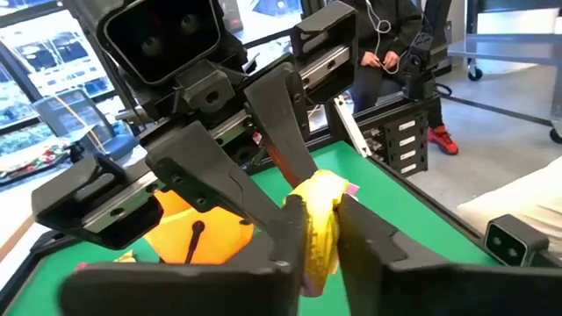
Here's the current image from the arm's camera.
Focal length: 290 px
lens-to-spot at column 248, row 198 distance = 4.8 inches
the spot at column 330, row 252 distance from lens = 3.7 inches
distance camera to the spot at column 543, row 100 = 81.4 inches
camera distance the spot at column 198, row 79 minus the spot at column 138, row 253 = -15.4 inches
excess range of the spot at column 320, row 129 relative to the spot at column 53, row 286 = 7.7 inches
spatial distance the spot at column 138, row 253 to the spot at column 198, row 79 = 19.7 inches
